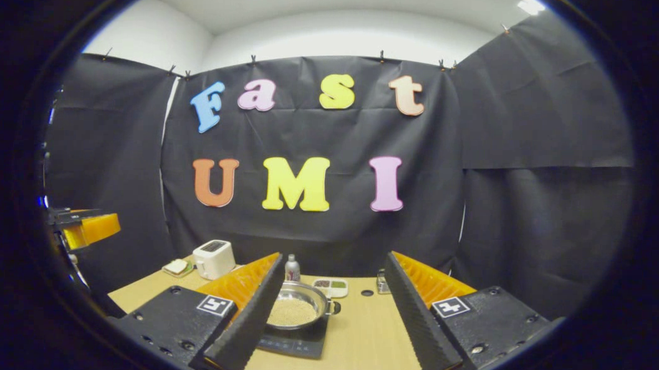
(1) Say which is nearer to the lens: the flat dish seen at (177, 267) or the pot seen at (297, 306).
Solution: the pot
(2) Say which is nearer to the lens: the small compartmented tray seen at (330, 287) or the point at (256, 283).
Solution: the point at (256, 283)
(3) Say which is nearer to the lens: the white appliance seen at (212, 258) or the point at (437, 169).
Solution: the white appliance seen at (212, 258)
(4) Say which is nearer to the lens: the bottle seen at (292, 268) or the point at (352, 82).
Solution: the bottle seen at (292, 268)
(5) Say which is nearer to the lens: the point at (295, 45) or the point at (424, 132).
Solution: the point at (424, 132)
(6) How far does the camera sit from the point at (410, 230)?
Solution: about 94.8 cm
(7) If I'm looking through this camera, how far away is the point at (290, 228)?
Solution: about 101.7 cm
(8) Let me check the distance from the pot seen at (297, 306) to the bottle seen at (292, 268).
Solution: about 19.9 cm
